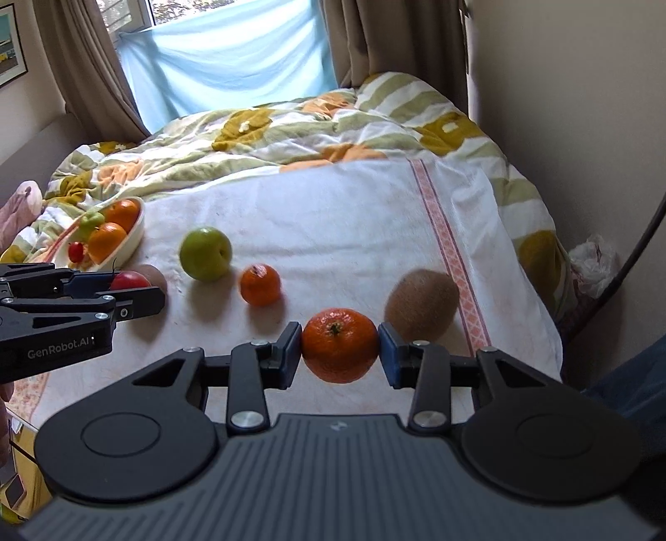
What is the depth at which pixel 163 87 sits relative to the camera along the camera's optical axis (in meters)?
1.360

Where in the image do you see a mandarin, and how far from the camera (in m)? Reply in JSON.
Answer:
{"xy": [339, 352], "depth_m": 0.112}

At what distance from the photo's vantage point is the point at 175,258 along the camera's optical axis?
338 millimetres

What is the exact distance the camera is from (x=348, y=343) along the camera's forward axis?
0.113 m

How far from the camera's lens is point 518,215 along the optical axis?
1.705 feet

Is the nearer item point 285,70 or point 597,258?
point 597,258

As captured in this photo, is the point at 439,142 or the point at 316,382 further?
the point at 439,142

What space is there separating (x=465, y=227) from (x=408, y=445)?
27.8cm

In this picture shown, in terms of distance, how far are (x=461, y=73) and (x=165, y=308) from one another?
1444 mm

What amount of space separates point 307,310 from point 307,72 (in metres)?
1.499

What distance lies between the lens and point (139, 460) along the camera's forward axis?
0.123 ft

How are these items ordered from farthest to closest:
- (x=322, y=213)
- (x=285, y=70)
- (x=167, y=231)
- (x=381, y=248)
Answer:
(x=285, y=70)
(x=167, y=231)
(x=322, y=213)
(x=381, y=248)

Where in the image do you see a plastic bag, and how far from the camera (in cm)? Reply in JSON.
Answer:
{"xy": [590, 261], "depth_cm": 53.7}

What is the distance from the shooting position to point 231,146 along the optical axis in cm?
96.2

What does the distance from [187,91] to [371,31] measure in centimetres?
103.9

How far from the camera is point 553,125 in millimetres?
677

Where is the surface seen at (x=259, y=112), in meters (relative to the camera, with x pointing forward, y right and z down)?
(1.015, -0.280, -0.520)

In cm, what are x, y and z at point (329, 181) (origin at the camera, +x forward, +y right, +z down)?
(39.9, -0.9, -9.8)

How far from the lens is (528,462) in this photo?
0.038 m
